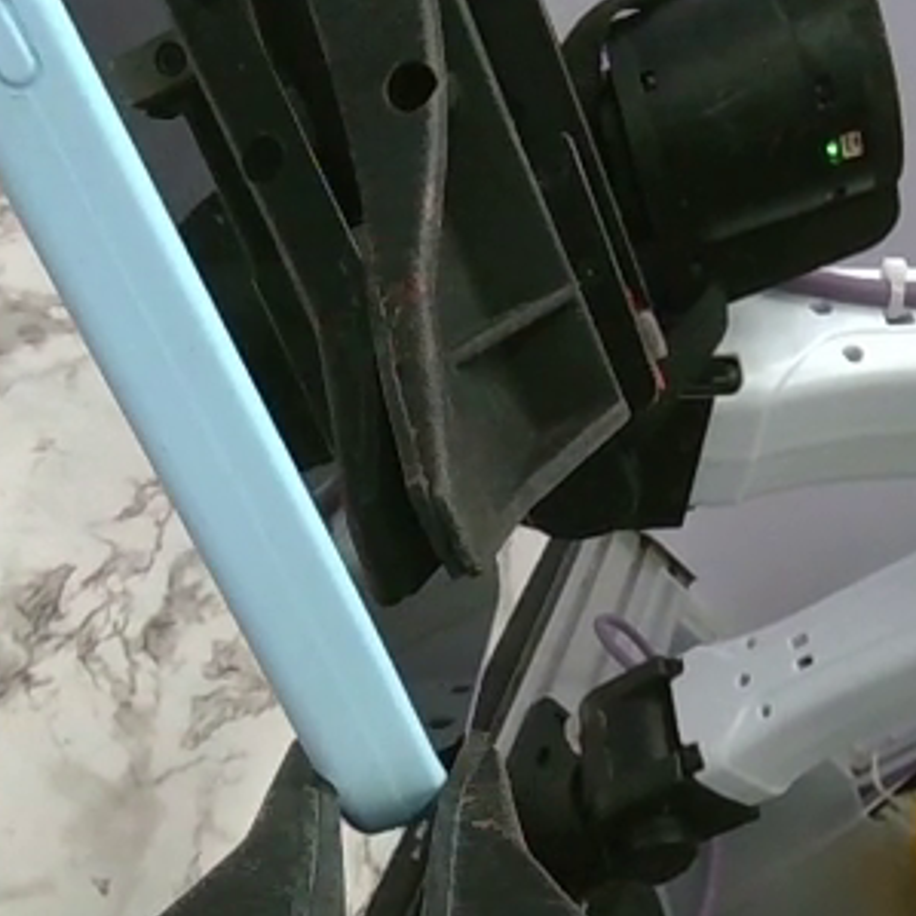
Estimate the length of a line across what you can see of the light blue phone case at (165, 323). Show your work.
Actual size ~ 1.2 cm
Edge pixels: (97, 361), (210, 299)
Size in the image = sqrt((210 - 97)**2 + (361 - 299)**2) = 129 px
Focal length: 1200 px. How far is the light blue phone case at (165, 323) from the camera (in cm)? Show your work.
Distance from the camera = focal length * actual size / size in the image = 1200 * 1.2 / 129 = 11.2 cm
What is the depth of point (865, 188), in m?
0.28
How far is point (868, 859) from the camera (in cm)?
85.1
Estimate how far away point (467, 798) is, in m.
0.12
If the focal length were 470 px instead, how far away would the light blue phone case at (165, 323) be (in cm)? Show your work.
Distance from the camera = focal length * actual size / size in the image = 470 * 1.2 / 129 = 4.4 cm
